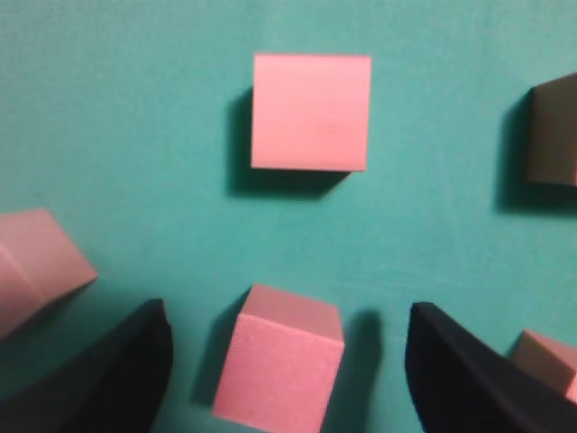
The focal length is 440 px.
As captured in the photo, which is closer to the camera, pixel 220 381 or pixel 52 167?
pixel 220 381

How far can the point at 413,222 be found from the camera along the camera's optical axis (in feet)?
0.487

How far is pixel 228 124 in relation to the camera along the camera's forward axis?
14.7cm

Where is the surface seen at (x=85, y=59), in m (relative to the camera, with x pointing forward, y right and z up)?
(0.148, -0.068, 0.047)

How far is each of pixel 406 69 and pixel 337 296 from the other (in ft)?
0.259

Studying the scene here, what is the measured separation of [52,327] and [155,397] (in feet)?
0.234

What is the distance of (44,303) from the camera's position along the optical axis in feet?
0.403

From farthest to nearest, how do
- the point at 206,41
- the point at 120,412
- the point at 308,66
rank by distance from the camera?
1. the point at 206,41
2. the point at 308,66
3. the point at 120,412

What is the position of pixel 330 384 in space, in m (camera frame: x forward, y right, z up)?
(0.121, 0.011, -0.050)

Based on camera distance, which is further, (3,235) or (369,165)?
(369,165)

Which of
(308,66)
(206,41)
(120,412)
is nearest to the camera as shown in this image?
(120,412)

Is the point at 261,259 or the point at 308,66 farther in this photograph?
the point at 261,259

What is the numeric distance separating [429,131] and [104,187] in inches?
4.35

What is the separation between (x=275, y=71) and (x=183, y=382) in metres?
0.110

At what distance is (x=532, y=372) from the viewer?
138mm

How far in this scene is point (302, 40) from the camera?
0.473 feet

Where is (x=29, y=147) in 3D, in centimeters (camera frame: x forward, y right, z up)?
(15.1, -8.8, 1.8)

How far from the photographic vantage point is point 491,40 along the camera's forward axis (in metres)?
0.142

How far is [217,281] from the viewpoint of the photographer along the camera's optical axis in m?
0.152

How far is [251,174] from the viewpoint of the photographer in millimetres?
149

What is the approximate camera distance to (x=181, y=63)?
0.481ft

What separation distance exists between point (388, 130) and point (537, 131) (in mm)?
45

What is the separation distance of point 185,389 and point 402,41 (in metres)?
0.138
